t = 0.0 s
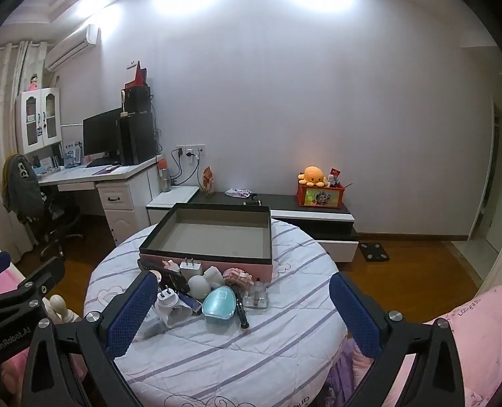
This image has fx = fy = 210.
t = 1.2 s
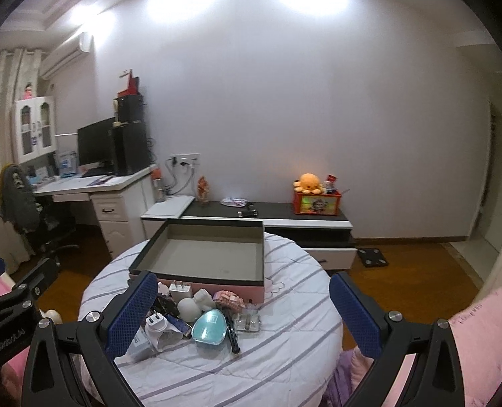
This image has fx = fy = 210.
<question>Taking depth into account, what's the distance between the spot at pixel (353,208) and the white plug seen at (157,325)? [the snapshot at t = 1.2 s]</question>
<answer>1.7 meters</answer>
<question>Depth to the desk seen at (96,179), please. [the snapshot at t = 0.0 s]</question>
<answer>1.1 meters</answer>
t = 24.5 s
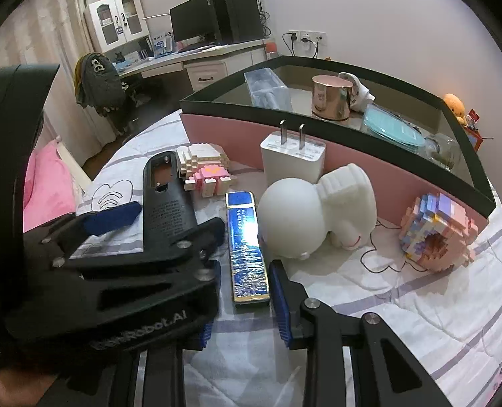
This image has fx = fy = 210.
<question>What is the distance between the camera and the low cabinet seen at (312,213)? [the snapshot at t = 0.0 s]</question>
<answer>1.4 meters</answer>
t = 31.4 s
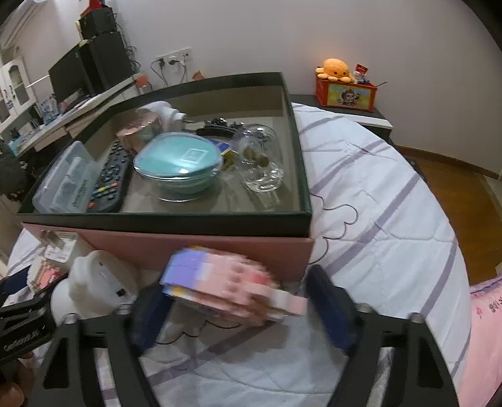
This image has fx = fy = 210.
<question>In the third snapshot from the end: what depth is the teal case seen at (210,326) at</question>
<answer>0.3 meters</answer>
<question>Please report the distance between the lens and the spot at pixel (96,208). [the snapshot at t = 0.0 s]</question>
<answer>1.9 meters</answer>
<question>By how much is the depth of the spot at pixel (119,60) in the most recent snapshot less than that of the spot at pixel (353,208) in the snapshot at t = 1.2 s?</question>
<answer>0.8 meters</answer>
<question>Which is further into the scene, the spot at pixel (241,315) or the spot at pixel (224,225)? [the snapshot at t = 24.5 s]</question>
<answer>The spot at pixel (224,225)</answer>
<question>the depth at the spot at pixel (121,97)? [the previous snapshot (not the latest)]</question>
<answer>1.2 meters</answer>
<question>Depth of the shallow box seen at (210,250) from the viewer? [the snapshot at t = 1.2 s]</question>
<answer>0.5 meters</answer>
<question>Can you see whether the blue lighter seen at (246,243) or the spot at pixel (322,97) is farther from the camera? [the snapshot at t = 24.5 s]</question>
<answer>The spot at pixel (322,97)</answer>
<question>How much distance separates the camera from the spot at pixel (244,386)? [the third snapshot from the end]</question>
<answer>0.2 meters</answer>
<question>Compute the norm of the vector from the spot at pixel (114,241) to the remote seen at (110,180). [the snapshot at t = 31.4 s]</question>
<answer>0.1 meters</answer>
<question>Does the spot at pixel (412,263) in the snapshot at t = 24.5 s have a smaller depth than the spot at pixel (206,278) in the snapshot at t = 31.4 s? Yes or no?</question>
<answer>No</answer>
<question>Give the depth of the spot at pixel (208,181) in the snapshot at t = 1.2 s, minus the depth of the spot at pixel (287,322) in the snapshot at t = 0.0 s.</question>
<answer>1.3 meters</answer>
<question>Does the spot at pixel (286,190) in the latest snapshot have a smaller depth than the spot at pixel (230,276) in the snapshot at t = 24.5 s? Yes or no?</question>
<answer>No</answer>
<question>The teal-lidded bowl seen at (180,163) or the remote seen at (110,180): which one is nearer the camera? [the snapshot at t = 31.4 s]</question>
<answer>The teal-lidded bowl</answer>
